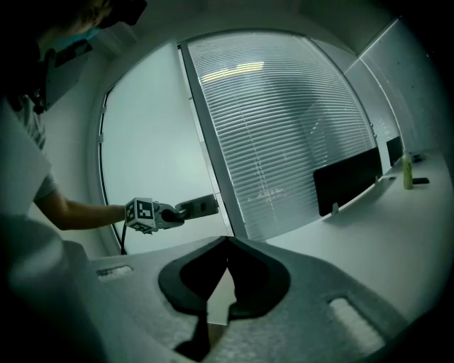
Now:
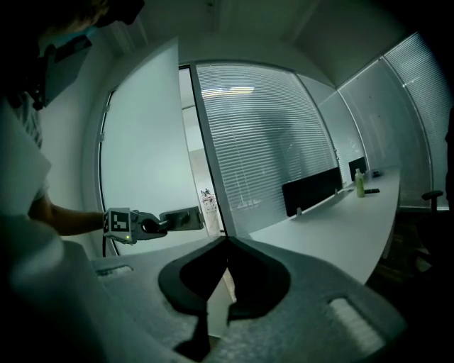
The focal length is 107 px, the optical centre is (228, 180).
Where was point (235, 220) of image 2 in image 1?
[248, 222]
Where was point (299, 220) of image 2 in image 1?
[335, 221]
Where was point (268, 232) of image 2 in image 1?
[294, 237]
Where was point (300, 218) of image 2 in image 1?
[336, 218]
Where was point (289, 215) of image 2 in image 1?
[321, 213]
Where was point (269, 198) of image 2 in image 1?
[296, 191]
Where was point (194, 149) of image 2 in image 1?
hidden
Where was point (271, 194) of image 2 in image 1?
[297, 185]
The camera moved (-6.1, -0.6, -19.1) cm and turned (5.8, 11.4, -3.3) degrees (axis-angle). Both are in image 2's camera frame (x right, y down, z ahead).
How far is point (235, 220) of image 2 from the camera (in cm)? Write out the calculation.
Same point in image 1: (248, 222)
Lens distortion: small
Corrected for the turn = (248, 222) rotated by (-5.8, -11.4, 3.3) degrees = (224, 235)
Disparity in y = 235 - 220 = 15 px
Pixels from centre = 235 - 180 = 55 px
Depth = (focal length * move down - pixels from centre * move ahead) / disparity = (107 * (-0.6) - 55 * (-19.1)) / 15 = (-64.2 - (-1050.5)) / 15 = 986.3 / 15 = 65.8 cm
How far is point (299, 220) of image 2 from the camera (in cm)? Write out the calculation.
Same point in image 1: (335, 221)
Lens distortion: too large to triangulate
Depth ≈ 60.1 cm
